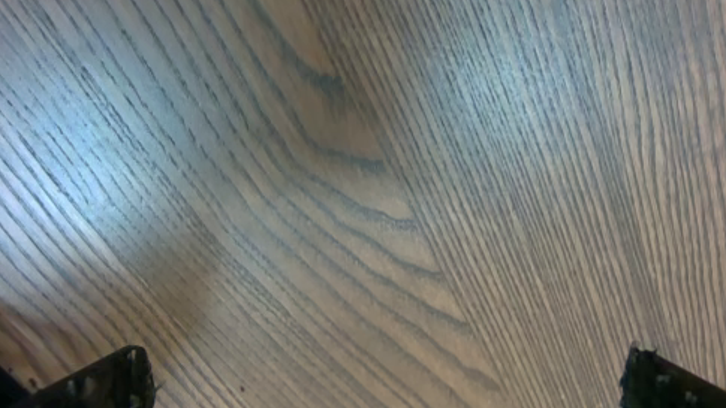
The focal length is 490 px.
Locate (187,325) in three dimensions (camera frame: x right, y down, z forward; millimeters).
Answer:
(-81, 57, 231)

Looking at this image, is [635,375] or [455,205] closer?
[635,375]

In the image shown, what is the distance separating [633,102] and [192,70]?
0.175m

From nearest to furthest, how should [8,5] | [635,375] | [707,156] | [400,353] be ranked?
1. [635,375]
2. [8,5]
3. [707,156]
4. [400,353]

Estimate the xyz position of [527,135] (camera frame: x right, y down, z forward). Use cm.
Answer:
(6.8, -2.8, 19.7)

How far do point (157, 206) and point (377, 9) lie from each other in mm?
119

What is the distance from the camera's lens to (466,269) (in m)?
0.223

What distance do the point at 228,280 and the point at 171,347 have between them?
1.90 inches

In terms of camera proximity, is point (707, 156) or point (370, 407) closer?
point (707, 156)

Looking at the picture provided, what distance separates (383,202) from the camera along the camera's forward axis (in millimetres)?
208

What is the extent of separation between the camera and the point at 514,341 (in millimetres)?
241

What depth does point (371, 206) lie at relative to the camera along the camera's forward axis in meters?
0.208

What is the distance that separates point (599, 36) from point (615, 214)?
0.080 metres

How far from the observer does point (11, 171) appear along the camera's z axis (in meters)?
0.199

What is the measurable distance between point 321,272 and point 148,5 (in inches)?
4.91

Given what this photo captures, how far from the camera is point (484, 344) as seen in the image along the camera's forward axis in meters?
0.241

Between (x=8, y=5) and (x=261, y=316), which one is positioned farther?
(x=261, y=316)

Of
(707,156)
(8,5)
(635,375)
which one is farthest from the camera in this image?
(707,156)

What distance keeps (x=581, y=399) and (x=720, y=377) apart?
0.080 metres

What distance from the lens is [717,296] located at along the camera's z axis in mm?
233

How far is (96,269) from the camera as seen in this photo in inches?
8.59

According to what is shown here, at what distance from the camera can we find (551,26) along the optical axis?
17.9 centimetres

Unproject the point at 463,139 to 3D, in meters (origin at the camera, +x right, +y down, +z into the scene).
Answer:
(0.041, -0.026, 0.197)
